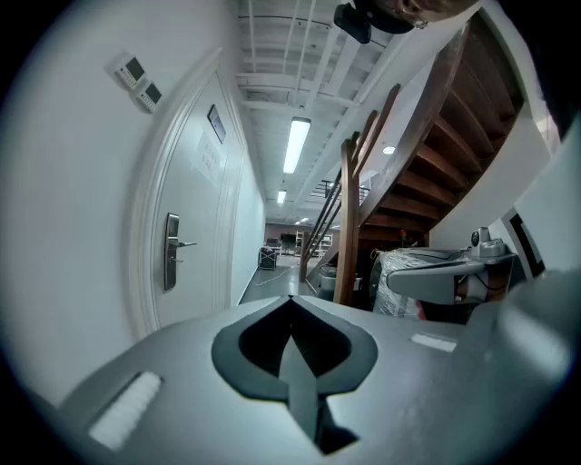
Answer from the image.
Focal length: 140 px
**Question:** How far does the spot at (282,220) lie from the point of view of this shot? A rough figure will do.
**Answer:** ~401 cm

**Question:** Estimate depth: the spot at (261,280). A rough figure will do.
**Answer:** ~307 cm

**Question:** distance from camera to the spot at (211,166)? A rough figure will do.
**Answer:** ~75 cm

**Question:** How far away from the viewer does the spot at (218,274) sit? A rough figure will do.
**Answer:** ~104 cm

